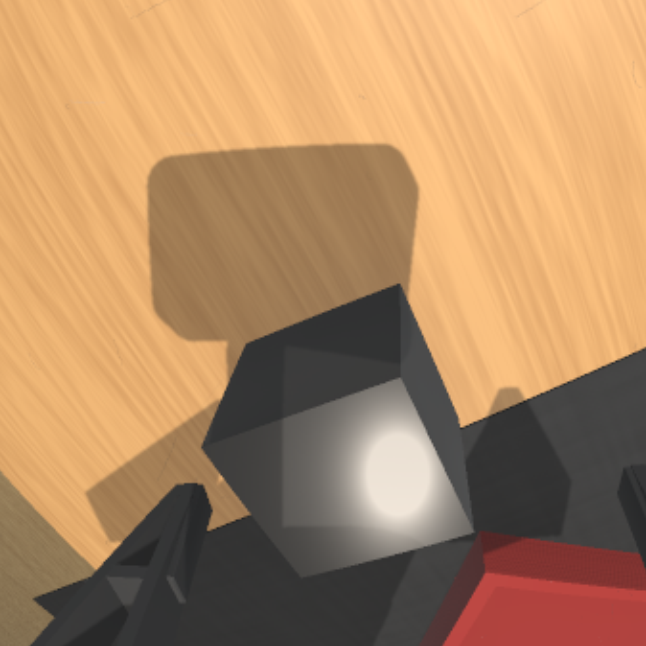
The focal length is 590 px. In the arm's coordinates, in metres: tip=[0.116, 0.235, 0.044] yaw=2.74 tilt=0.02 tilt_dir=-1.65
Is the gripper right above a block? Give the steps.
Block: at (344, 438)
Spot straight below the gripper: (412, 413)
Gap right in the picture ≈ -0.015 m
Gap up in the picture ≈ -0.006 m
Picture right, in the arm's axes = (cos(yaw), sin(yaw)) = (cos(2.74), sin(2.74)) = (-0.920, 0.391)
Picture up, in the arm's axes = (-sin(yaw), cos(yaw)) = (-0.391, -0.920)
Move = gap right × picture right + gap up × picture up = -0.015 × (-0.920, 0.391) + (-0.006) × (-0.391, -0.920) = (0.016, 0.000) m
Target = tip + move = (0.116, 0.235) + (0.016, 0.000) = (0.132, 0.235) m
Distance to move = √(0.016² + 0.000²) = 0.016 m
Lined up (within 0.02 m)? 0.016 < 0.02, so yes
